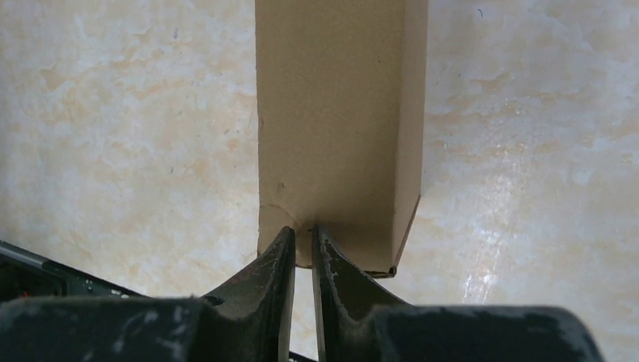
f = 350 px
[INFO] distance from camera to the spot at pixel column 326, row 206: 0.15 m
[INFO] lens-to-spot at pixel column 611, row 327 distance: 0.29 m
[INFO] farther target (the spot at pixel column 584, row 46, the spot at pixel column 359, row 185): the spot at pixel column 584, row 46
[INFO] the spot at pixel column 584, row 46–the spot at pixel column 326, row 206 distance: 0.25 m
